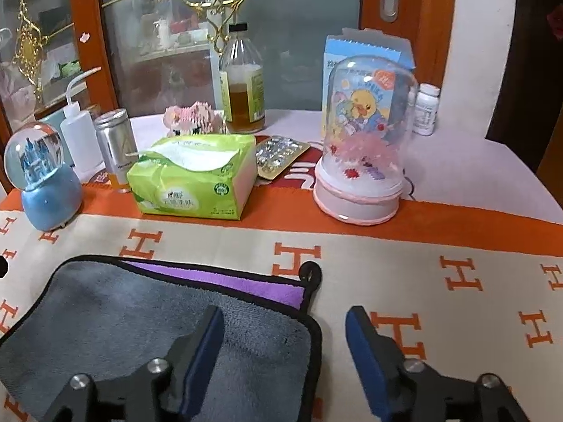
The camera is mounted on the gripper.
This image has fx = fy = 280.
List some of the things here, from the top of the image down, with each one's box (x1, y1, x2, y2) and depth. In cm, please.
glass bottle: [220, 23, 265, 133]; 38.6 cm
light blue box: [322, 28, 415, 133]; 30.9 cm
glass dome lamp: [313, 55, 418, 225]; 28.2 cm
white squeeze bottle: [60, 67, 102, 172]; 36.0 cm
white pill bottle: [413, 84, 441, 136]; 43.5 cm
silver metal can: [94, 109, 138, 192]; 30.2 cm
green tissue pack: [127, 135, 257, 220]; 26.3 cm
pill blister pack: [256, 136, 311, 181]; 39.9 cm

